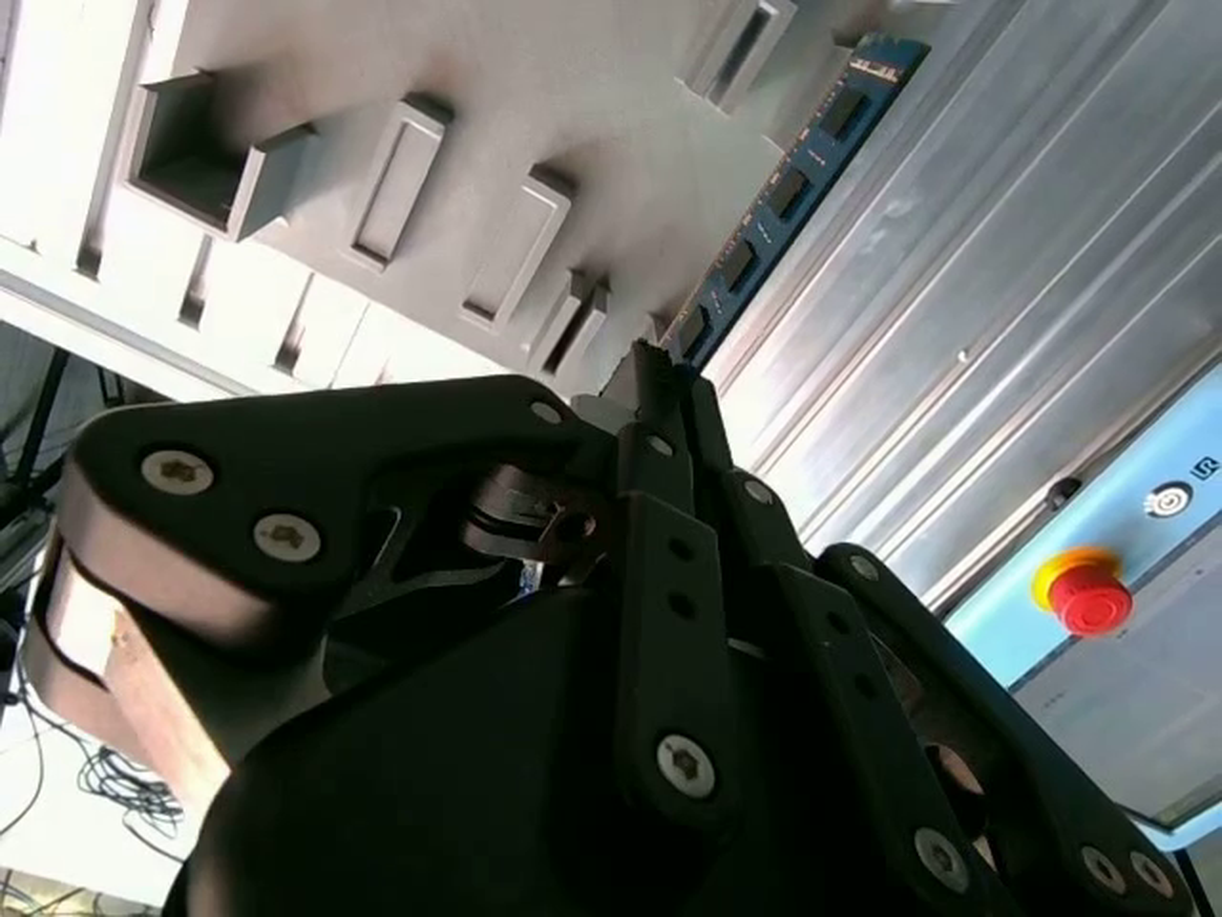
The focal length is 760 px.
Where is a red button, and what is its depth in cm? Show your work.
Location: (1093, 602)
Edges: (1061, 573), (1116, 628)
Apparent size = √((1116 - 1061)² + (628 - 573)²) = 78 px
Actual size ≈ 3.0 cm
Depth = focal length × actual size / apparent size = 760 × 3.0 / 78 = 29.2 cm
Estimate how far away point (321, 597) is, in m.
0.07
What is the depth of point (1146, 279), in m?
0.29
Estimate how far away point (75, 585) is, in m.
0.08
